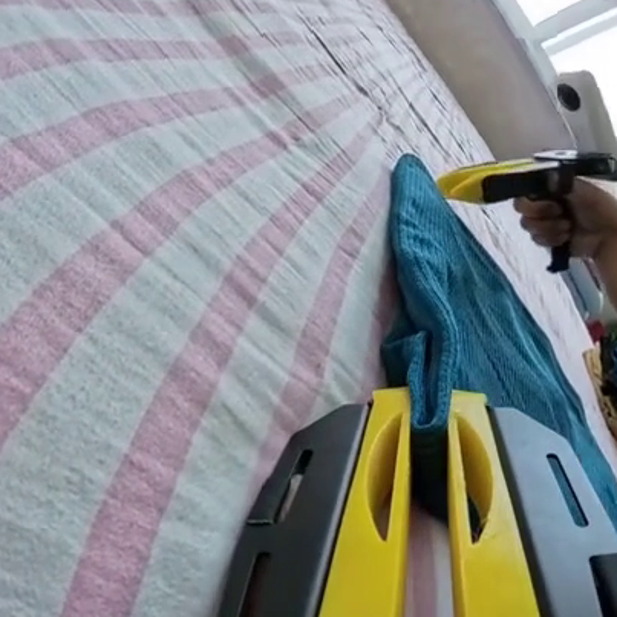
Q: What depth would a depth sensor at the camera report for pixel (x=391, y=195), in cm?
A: 35.7 cm
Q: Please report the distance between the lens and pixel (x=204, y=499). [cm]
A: 10.2 cm
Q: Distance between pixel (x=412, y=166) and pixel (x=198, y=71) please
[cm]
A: 23.4 cm
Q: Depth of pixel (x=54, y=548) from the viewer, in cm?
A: 7.1 cm
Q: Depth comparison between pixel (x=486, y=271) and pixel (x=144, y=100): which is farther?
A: pixel (x=486, y=271)
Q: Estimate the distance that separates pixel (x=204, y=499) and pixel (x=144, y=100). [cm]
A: 15.9 cm
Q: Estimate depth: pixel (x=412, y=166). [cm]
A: 39.8 cm
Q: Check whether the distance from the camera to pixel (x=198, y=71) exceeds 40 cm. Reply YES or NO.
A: NO
